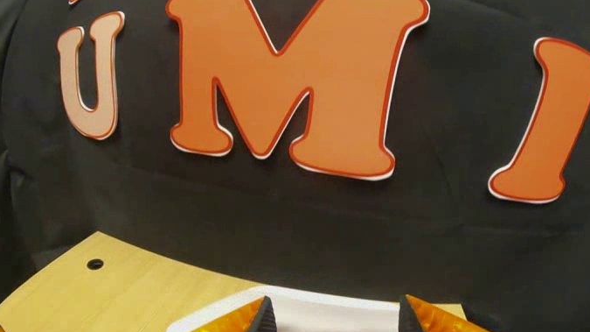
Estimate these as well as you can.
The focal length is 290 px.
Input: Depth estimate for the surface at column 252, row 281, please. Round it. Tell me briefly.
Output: The surface at column 252, row 281 sits 59cm from the camera.
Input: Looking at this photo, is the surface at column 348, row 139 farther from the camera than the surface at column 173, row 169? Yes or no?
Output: no
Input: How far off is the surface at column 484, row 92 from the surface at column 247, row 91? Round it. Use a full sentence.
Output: Between the surface at column 247, row 91 and the surface at column 484, row 92, the distance is 32cm.
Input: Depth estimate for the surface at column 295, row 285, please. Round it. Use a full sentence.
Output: The camera is separated from the surface at column 295, row 285 by 55cm.
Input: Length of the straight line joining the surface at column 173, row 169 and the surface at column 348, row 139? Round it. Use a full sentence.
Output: The straight-line distance between the surface at column 173, row 169 and the surface at column 348, row 139 is 32cm.
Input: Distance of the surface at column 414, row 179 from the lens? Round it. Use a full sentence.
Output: The surface at column 414, row 179 lies at roughly 38cm from the camera.
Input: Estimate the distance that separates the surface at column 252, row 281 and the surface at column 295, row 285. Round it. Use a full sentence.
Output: The actual distance between the surface at column 252, row 281 and the surface at column 295, row 285 is close to 11cm.
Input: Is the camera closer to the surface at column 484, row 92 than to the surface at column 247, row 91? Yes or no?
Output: yes
